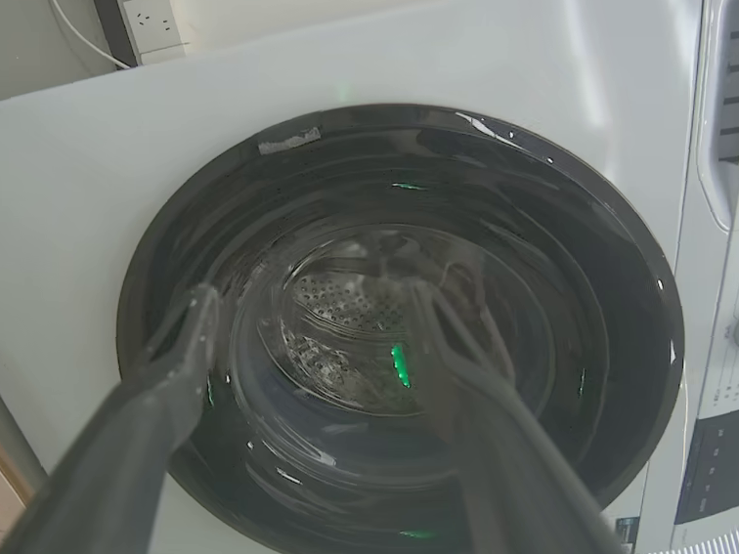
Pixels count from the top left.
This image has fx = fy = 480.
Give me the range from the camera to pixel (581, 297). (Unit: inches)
That's 15.7 in.
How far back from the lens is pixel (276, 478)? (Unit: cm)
I'd estimate 51.0 cm.
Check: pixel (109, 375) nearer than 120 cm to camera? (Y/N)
Y
